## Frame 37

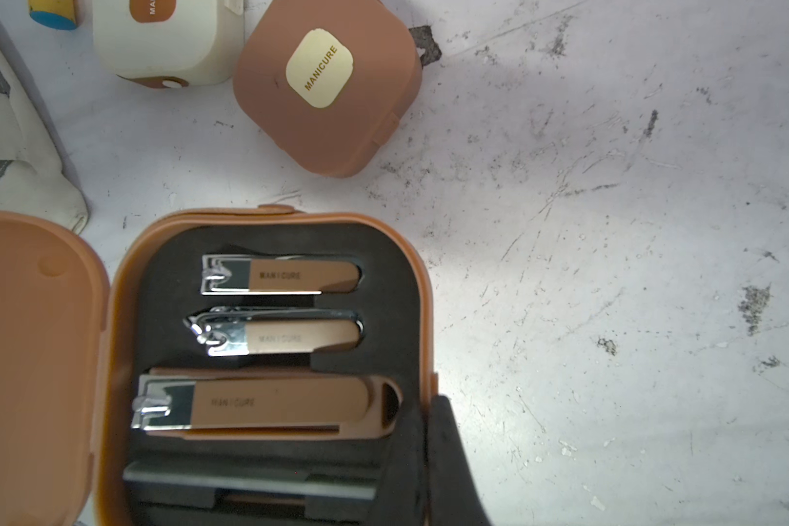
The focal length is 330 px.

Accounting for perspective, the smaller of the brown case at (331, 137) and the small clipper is the small clipper.
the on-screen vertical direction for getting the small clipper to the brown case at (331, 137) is up
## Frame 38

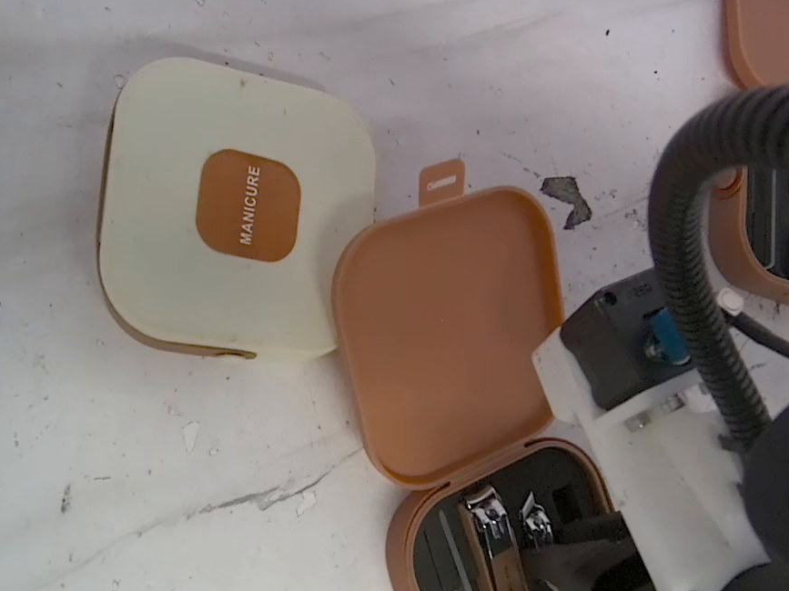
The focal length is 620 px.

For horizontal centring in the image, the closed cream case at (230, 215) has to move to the right.
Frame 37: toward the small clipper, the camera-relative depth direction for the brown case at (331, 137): closer
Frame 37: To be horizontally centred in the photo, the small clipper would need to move right.
